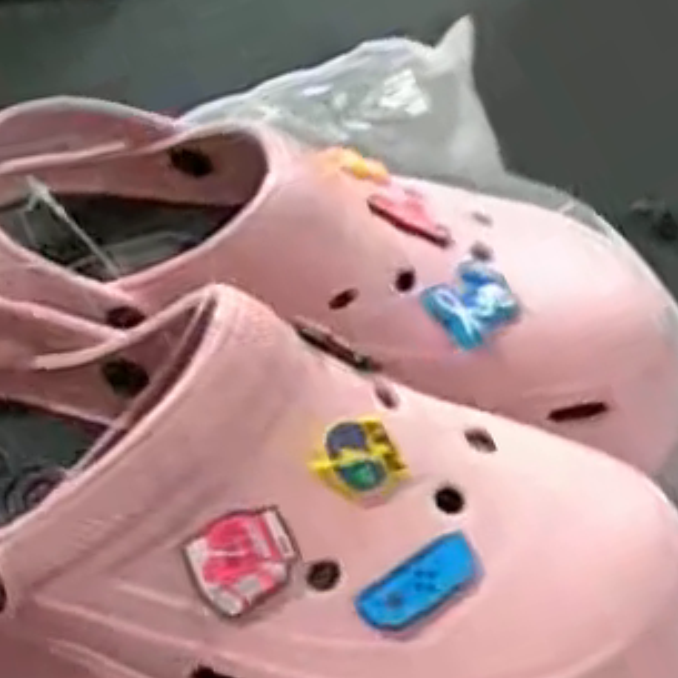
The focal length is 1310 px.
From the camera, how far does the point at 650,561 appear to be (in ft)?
1.085

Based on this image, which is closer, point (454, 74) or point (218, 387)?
point (218, 387)

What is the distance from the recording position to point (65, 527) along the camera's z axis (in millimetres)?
335

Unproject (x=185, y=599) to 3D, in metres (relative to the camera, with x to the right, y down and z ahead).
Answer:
(-0.039, 0.065, 0.330)

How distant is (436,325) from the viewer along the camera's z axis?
15.67 inches

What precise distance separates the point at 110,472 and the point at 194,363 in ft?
0.115

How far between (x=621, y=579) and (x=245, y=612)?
92mm

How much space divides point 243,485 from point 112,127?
0.592 ft

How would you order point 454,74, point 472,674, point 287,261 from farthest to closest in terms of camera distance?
point 454,74 > point 287,261 > point 472,674

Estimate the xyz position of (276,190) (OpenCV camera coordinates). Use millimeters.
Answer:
(-19, -45, 390)

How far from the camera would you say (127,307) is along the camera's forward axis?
1.343 ft

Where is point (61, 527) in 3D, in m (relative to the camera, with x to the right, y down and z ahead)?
(-0.071, 0.049, 0.336)

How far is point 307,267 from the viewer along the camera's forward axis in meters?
0.395

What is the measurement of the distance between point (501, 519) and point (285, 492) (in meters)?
0.056

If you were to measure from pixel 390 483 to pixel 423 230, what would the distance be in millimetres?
103

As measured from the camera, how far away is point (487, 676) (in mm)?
322

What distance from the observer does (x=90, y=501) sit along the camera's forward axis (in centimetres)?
33.3

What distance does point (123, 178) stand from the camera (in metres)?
0.479

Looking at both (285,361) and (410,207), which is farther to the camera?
(410,207)

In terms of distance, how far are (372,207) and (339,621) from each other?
0.141m

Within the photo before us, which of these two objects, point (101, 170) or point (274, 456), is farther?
point (101, 170)

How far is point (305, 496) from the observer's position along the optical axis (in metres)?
0.336

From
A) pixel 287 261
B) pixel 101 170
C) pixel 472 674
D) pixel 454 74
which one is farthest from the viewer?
pixel 454 74
